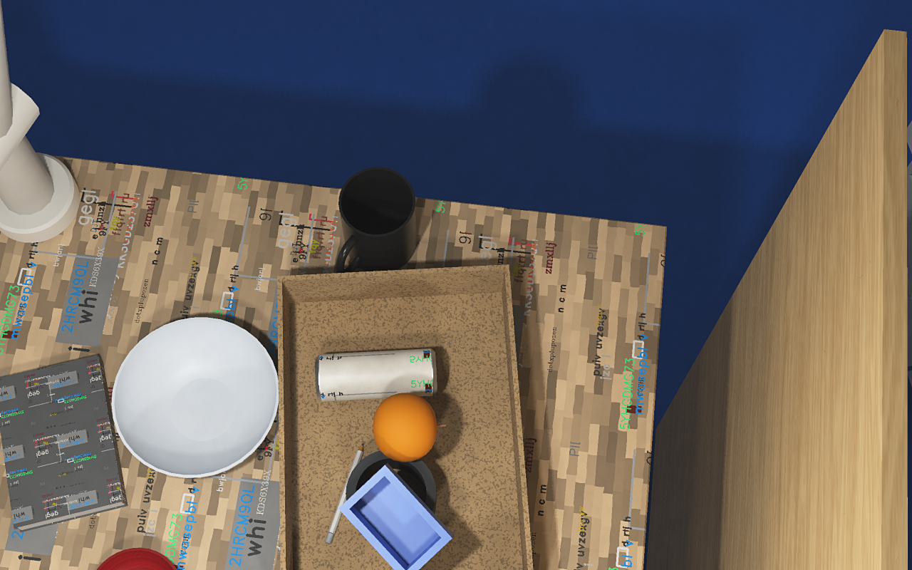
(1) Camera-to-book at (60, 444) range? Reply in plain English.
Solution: 4.8 ft from the camera.
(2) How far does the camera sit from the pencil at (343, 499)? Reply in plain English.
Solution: The pencil at (343, 499) sits about 4.8 ft away.
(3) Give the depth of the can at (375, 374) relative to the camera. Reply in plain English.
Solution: Maybe 4.9 ft.
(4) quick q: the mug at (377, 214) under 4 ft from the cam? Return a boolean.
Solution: false
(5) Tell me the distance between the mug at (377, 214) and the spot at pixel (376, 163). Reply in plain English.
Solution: About 3.4 ft apart.
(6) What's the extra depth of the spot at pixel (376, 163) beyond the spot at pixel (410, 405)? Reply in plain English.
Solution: The spot at pixel (376, 163) is 4.1 ft farther back.
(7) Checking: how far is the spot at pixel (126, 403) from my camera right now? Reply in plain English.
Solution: 4.9 ft, roughly.
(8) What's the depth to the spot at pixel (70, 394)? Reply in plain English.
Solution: 4.9 ft from the camera.
